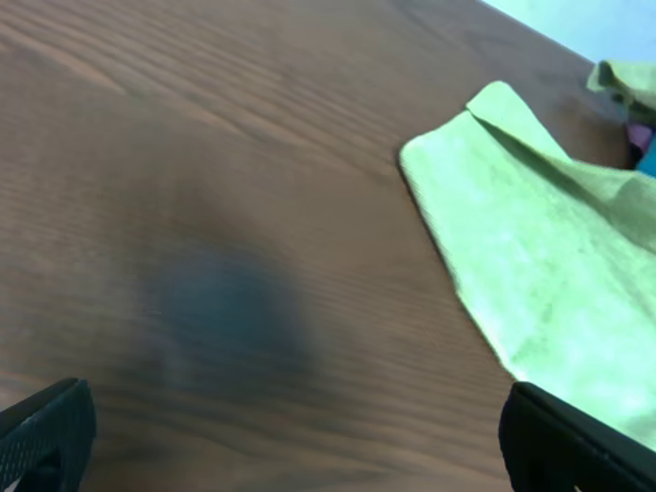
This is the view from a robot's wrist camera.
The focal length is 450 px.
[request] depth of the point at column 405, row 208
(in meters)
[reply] 0.311m
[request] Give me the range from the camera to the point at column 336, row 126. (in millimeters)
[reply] 318mm
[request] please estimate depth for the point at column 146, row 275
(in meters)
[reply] 0.204m
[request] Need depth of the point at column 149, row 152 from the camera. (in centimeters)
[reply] 23.5cm
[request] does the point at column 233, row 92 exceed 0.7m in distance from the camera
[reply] no
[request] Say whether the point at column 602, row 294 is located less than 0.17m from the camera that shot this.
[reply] no
